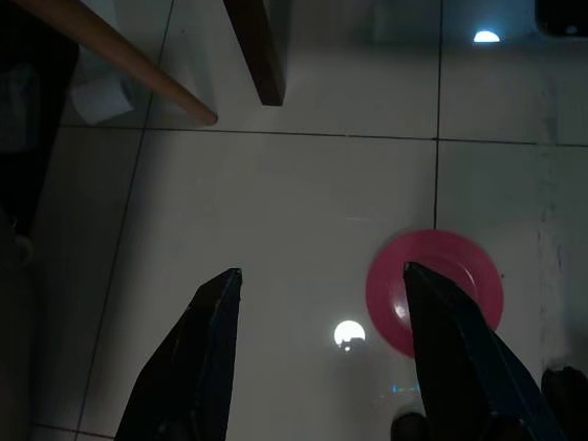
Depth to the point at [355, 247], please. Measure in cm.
68.2 cm
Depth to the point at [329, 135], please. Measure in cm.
74.9 cm
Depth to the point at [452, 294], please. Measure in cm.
8.7 cm
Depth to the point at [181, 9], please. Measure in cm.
86.6 cm
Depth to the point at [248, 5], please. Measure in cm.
53.1 cm
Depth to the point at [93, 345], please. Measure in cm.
72.6 cm
